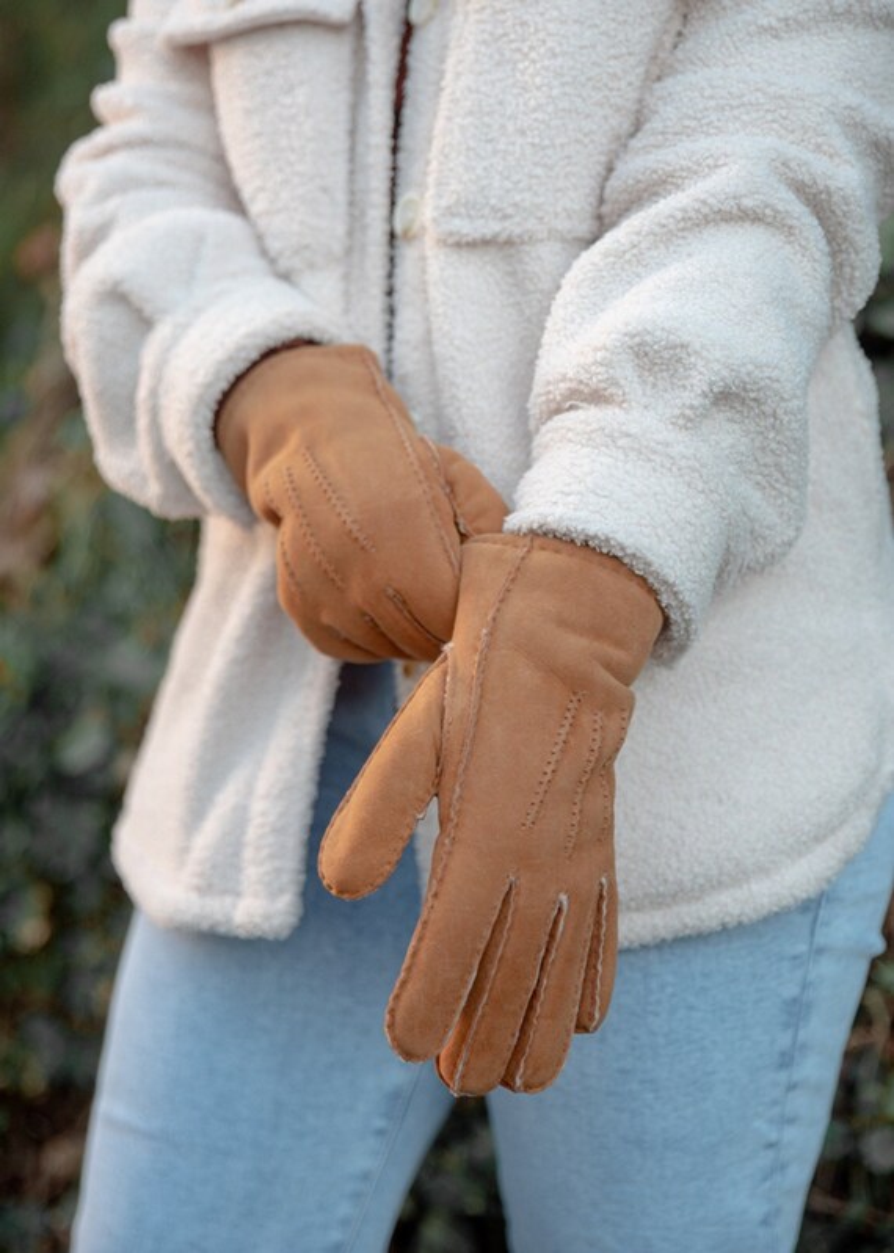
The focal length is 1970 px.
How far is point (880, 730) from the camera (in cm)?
99.8
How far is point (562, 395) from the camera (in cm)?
89.7
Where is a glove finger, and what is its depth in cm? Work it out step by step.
Position in the image: (386, 795)
Endpoints: (339, 896), (446, 654)
Span in pixels = sqrt((446 - 339)**2 + (896 - 654)**2) = 265 px
Real span ~ 11.2 cm
Distance = focal length * real span / span in pixels = 1970 * 11.2 / 265 = 83.3 cm
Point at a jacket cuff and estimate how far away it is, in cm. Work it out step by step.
Position in the image: (629, 510)
Endpoints: (541, 428), (714, 591)
Span in pixels = sqrt((714 - 541)**2 + (591 - 428)**2) = 238 px
Real span ~ 10.3 cm
Distance = focal length * real span / span in pixels = 1970 * 10.3 / 238 = 85.3 cm
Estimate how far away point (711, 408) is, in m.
0.87
